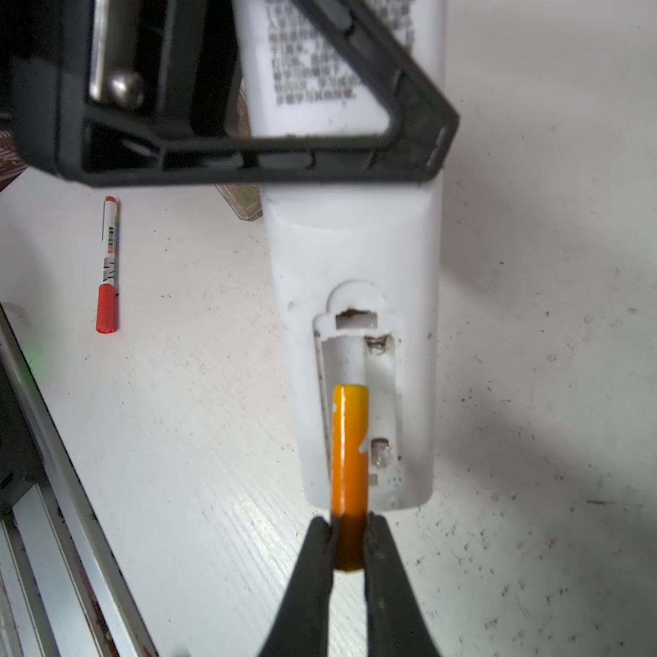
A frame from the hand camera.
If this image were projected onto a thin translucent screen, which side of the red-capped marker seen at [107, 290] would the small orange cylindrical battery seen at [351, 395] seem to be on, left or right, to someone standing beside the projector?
Right
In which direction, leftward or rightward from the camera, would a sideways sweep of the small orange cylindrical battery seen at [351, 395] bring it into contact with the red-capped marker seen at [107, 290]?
Leftward
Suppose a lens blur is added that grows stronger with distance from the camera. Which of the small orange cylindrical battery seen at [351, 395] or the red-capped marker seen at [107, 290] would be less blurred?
The small orange cylindrical battery
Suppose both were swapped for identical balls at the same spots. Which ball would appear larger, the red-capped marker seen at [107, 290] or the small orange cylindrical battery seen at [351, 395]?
The small orange cylindrical battery
